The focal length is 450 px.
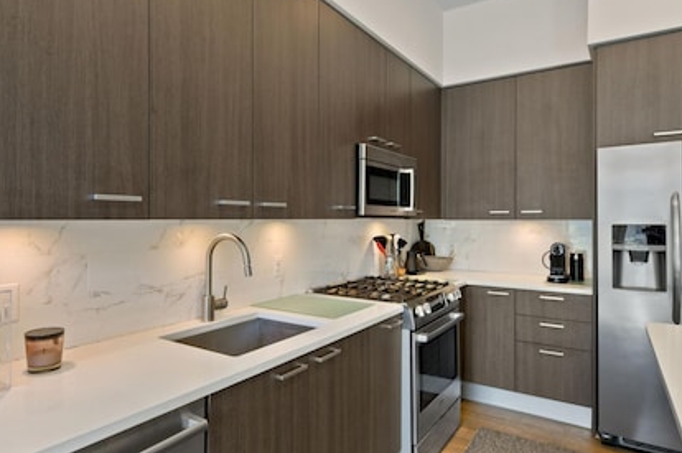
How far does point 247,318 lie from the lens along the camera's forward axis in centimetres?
211

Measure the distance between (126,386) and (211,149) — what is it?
0.85m

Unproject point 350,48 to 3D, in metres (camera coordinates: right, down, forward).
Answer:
(0.05, -1.01, 2.53)

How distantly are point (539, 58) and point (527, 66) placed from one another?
0.31 ft

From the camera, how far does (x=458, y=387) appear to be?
3.08 meters

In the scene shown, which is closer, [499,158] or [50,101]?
[50,101]

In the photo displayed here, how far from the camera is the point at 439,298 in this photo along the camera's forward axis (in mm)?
2721

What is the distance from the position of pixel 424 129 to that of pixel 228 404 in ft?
8.95

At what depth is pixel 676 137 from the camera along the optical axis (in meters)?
2.77

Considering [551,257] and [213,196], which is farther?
[551,257]

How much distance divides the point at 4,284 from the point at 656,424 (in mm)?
3361

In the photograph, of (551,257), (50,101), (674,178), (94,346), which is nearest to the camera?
(50,101)

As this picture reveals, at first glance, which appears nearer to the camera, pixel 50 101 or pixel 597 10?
pixel 50 101

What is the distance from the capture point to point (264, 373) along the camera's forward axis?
4.88 feet

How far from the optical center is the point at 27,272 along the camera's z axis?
1.43 meters

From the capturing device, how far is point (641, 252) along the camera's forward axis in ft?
9.13

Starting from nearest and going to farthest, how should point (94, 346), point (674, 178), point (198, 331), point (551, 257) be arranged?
point (94, 346), point (198, 331), point (674, 178), point (551, 257)

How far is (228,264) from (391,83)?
1.68 metres

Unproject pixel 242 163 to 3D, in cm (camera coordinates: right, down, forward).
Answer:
(-40, -25, 179)

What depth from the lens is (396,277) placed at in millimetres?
3329

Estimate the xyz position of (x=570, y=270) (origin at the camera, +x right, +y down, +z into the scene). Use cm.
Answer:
(171, 33, 341)

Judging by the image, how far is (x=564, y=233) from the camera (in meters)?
3.63

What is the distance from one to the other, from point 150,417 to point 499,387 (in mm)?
2892
